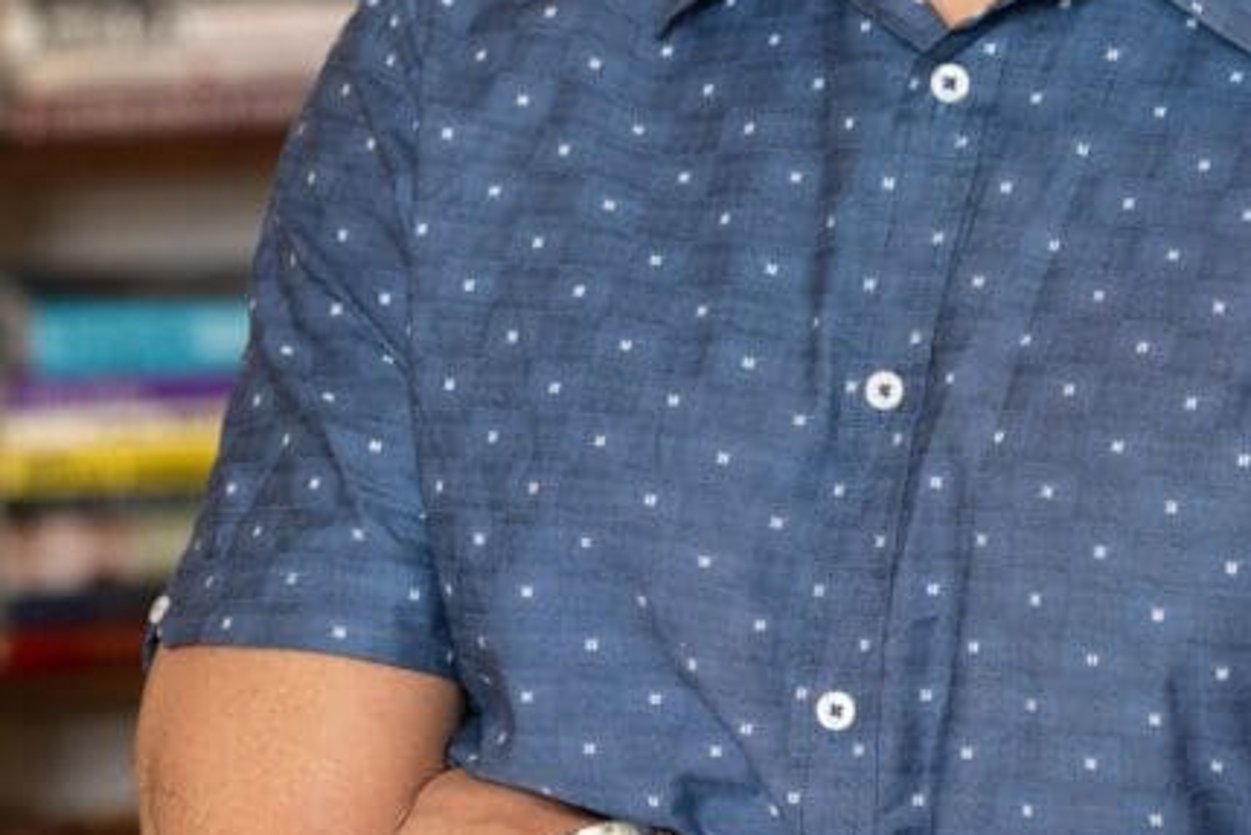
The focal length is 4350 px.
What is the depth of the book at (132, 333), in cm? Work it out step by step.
Edge pixels: (18, 338), (246, 338)
Actual size ≈ 14.8 cm
Size in pixels = 246 - 18 = 228 px
Distance = focal length * actual size / size in pixels = 4350 * 14.8 / 228 = 282.4 cm
